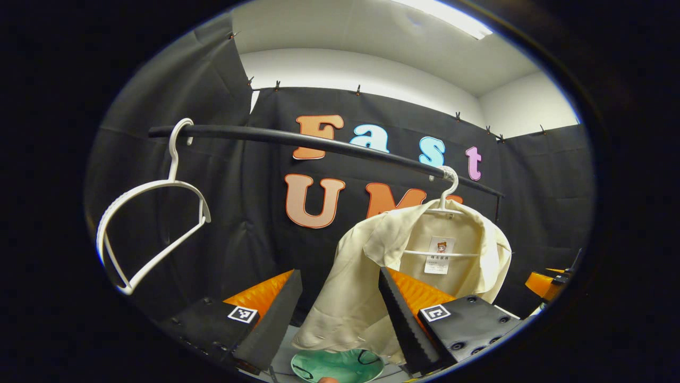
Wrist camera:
**Can you see whether the spot at column 230, row 97 or the spot at column 416, row 132 is farther from the camera?**
The spot at column 416, row 132

**Which sits further from the lens, the spot at column 425, row 257 or the spot at column 485, row 195?**
The spot at column 485, row 195

**Let me know the depth of the spot at column 317, row 233.**
Approx. 92.9 centimeters

**Looking at this photo, what's the depth of the spot at column 325, row 125?**
Approx. 99.3 centimeters

**Depth of the spot at column 336, row 102 from the viewer?**
Approx. 101.4 centimeters

